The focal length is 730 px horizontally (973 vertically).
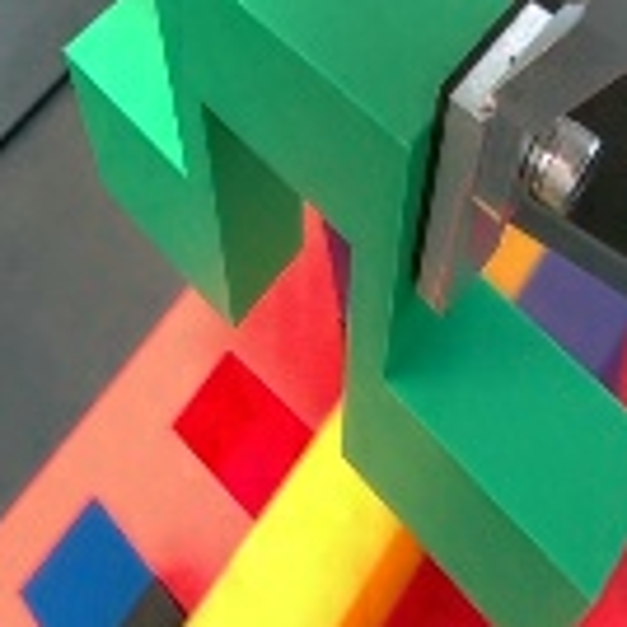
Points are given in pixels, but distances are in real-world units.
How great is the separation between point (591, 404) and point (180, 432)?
7.17 inches

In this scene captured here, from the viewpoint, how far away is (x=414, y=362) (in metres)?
0.16

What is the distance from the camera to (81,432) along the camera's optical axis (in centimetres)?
29.6

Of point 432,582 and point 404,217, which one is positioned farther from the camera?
point 432,582

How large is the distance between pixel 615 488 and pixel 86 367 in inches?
11.40

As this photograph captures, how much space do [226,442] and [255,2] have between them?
219 millimetres

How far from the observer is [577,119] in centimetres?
32.9

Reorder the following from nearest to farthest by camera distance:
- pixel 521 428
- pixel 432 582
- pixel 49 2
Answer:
1. pixel 521 428
2. pixel 432 582
3. pixel 49 2

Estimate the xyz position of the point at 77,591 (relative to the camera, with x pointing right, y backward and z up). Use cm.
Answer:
(-6.7, -20.6, -6.0)

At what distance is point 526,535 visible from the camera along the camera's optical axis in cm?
14.7

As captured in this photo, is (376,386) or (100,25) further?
(100,25)

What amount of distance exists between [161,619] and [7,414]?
0.19 m

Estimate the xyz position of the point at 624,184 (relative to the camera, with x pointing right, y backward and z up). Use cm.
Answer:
(13.9, -33.0, 4.3)

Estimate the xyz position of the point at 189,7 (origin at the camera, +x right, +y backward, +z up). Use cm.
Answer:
(-2.4, -13.8, 4.4)

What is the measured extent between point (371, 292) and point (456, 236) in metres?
0.02

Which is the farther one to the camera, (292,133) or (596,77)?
(292,133)

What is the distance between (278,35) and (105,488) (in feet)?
0.65

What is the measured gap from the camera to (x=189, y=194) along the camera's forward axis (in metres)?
0.18

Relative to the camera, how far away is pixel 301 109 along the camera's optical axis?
12.7cm

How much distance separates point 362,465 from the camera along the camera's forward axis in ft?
0.64

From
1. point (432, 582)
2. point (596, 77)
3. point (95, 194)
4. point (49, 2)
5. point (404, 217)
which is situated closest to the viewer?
point (596, 77)

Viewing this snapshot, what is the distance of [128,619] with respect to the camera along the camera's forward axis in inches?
8.01

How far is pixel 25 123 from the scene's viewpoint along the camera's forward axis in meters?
0.47
